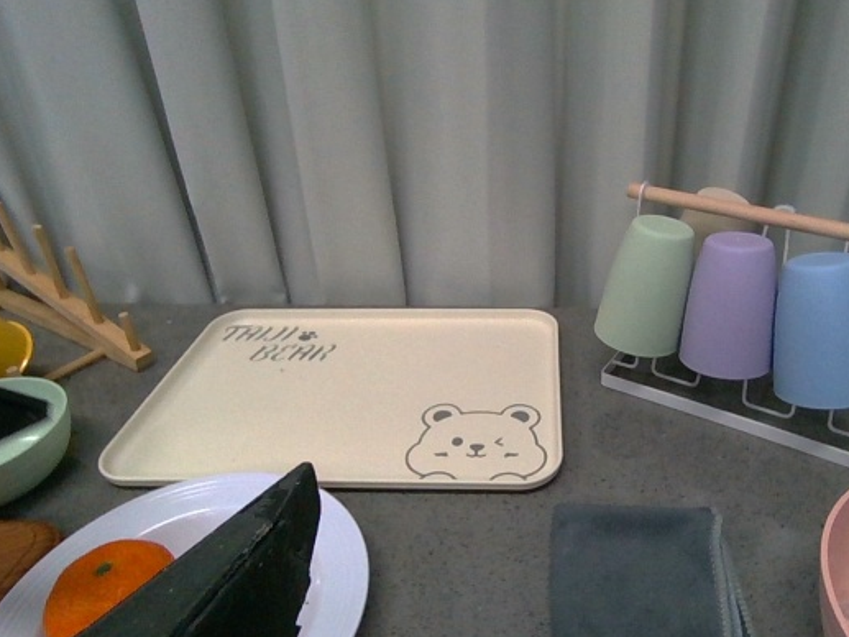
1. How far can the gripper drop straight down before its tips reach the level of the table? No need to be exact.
30 cm
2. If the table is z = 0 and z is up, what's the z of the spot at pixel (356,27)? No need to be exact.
31 cm
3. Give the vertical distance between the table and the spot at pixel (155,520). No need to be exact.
3 cm
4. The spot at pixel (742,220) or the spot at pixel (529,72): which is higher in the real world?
the spot at pixel (529,72)
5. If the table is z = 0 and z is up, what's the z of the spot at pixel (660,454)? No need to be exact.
0 cm
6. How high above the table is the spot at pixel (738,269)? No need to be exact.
15 cm
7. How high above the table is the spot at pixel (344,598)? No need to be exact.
3 cm
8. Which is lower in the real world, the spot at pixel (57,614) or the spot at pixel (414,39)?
the spot at pixel (57,614)
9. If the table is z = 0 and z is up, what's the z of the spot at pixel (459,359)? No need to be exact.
0 cm
